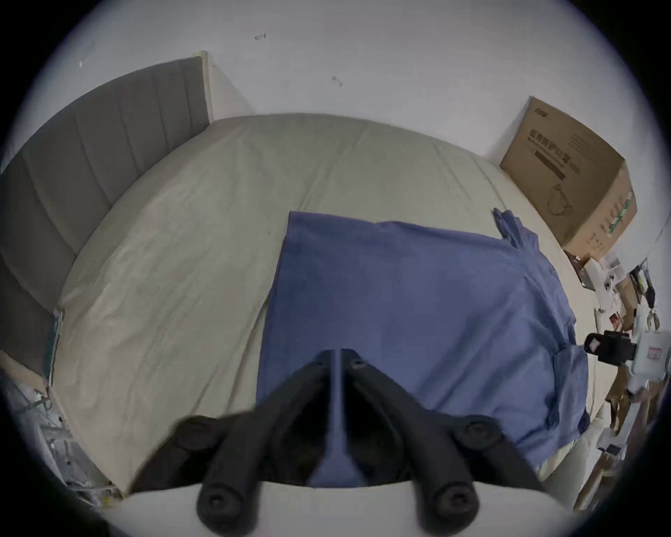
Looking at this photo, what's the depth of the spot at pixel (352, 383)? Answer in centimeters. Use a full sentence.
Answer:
From the viewpoint of this photo, the spot at pixel (352, 383) is 8.1 cm away.
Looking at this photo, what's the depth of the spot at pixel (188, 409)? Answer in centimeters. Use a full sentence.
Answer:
From the viewpoint of this photo, the spot at pixel (188, 409) is 12.5 cm away.
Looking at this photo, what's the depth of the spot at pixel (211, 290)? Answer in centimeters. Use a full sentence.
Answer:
From the viewpoint of this photo, the spot at pixel (211, 290) is 20.0 cm away.
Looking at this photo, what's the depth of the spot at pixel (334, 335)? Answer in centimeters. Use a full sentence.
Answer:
From the viewpoint of this photo, the spot at pixel (334, 335) is 19.0 cm away.
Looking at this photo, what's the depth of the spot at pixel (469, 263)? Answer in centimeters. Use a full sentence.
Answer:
From the viewpoint of this photo, the spot at pixel (469, 263) is 27.0 cm away.
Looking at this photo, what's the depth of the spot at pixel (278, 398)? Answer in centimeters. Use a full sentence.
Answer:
From the viewpoint of this photo, the spot at pixel (278, 398) is 6.5 cm away.
